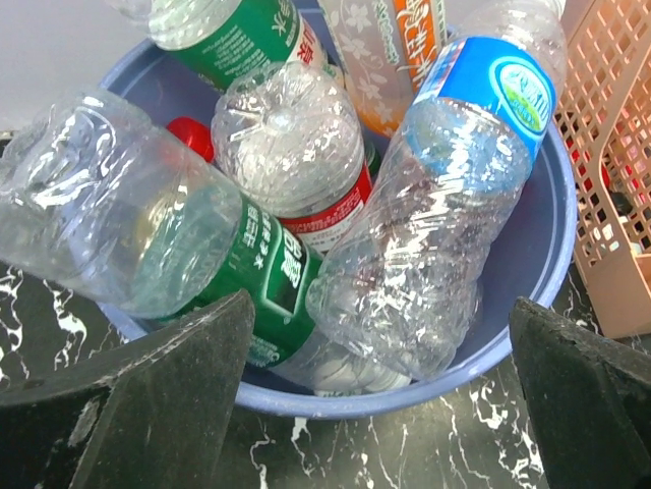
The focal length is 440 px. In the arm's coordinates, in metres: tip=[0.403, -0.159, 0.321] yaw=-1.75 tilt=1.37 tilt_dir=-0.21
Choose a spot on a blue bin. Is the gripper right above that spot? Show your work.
Blue bin: pixel (149, 78)
Spot straight below the gripper: (376, 311)
Gap right in the picture ≈ -0.112 m
Gap up in the picture ≈ 0.119 m
Picture right, in the arm's axes = (cos(yaw), sin(yaw)) = (cos(-1.75), sin(-1.75)) = (-0.178, -0.984)
Picture up, in the arm's axes = (-sin(yaw), cos(yaw)) = (0.984, -0.178)
Move = gap right × picture right + gap up × picture up = -0.112 × (-0.178, -0.984) + 0.119 × (0.984, -0.178) = (0.137, 0.089) m
Target = tip + move = (0.403, -0.159) + (0.137, 0.089) = (0.540, -0.070) m
Distance to move = √(0.137² + 0.089²) = 0.163 m
Lined up (within 0.02 m)? 0.163 ≥ 0.02, so no
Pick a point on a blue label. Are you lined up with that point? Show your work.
Blue label: pixel (483, 73)
Spot straight below the gripper: (376, 311)
Gap right in the picture ≈ 0.040 m
Gap up in the picture ≈ 0.098 m
Picture right, in the arm's axes = (cos(yaw), sin(yaw)) = (cos(-1.75), sin(-1.75)) = (-0.178, -0.984)
Picture up, in the arm's axes = (-sin(yaw), cos(yaw)) = (0.984, -0.178)
Move = gap right × picture right + gap up × picture up = 0.040 × (-0.178, -0.984) + 0.098 × (0.984, -0.178) = (0.089, -0.057) m
Target = tip + move = (0.403, -0.159) + (0.089, -0.057) = (0.492, -0.216) m
Distance to move = √(0.089² + (-0.057)²) = 0.106 m
Lined up (within 0.02 m)? 0.106 ≥ 0.02, so no
